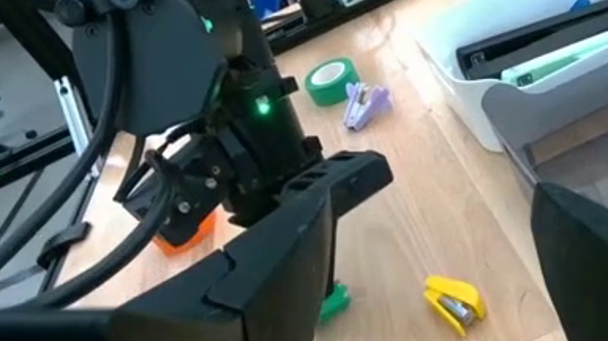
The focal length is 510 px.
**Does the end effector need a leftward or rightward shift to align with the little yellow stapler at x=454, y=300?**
I'd say right.

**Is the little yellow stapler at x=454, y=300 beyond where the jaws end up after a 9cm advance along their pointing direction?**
Yes.

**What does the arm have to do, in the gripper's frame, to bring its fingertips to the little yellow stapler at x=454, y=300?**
You'd move 3.3cm right, 15.9cm down and 15.7cm forward.

